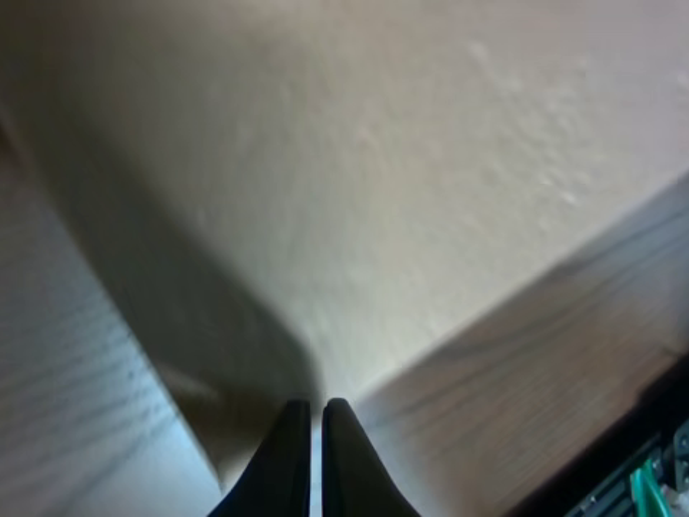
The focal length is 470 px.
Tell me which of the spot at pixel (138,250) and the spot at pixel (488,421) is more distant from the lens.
For the spot at pixel (138,250) versus the spot at pixel (488,421), the deeper object is the spot at pixel (488,421).
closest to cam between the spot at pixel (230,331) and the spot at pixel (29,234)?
Checking the spot at pixel (230,331) against the spot at pixel (29,234), the one with less depth is the spot at pixel (230,331).
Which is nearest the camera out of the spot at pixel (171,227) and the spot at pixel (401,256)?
Between the spot at pixel (401,256) and the spot at pixel (171,227), the nearer to the camera turns out to be the spot at pixel (171,227).
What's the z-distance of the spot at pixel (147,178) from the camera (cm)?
The spot at pixel (147,178) appears at a camera distance of 7.7 centimetres.
